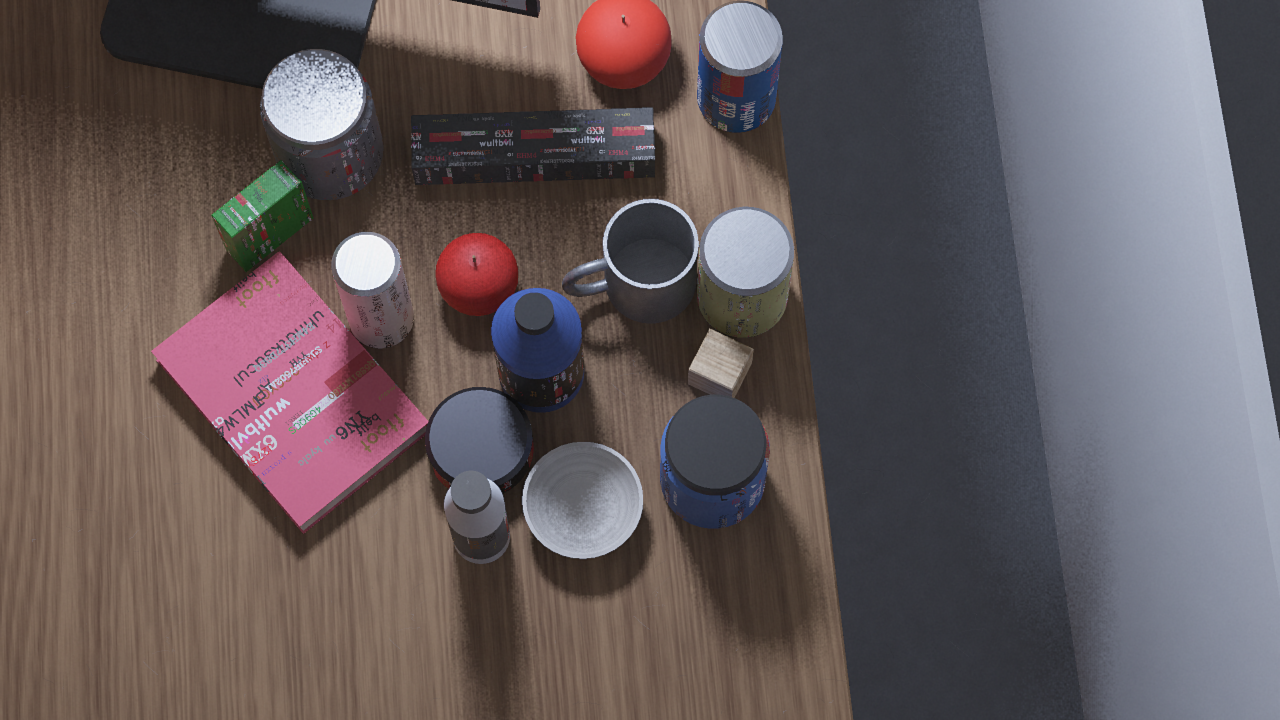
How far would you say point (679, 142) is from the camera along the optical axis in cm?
221.8

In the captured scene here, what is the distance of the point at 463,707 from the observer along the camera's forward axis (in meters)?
2.07

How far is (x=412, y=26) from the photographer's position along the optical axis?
2.25 metres

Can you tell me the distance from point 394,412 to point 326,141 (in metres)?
0.22

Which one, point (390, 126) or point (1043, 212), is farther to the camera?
point (1043, 212)

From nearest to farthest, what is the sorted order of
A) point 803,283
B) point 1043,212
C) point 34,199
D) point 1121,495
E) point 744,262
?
point 744,262, point 34,199, point 1121,495, point 1043,212, point 803,283

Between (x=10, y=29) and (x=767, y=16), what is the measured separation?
2.122 ft

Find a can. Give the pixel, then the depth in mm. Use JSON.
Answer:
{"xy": [744, 271], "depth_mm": 2066}

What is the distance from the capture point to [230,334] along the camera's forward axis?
2.14 metres

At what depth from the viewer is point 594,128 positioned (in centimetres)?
218.1

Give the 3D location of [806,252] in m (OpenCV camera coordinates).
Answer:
(0.183, -0.118, 2.933)

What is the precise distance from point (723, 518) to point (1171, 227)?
44.6 cm

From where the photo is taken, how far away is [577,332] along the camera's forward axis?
6.738 ft

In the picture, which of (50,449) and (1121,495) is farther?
(1121,495)

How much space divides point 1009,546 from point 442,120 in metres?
0.94

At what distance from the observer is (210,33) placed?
2.24 meters

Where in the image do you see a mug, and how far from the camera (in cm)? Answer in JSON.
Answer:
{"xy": [644, 262], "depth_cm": 218.1}

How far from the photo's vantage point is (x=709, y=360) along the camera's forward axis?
211.8 centimetres

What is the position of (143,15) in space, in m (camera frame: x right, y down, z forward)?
(-0.418, -0.290, 2.245)
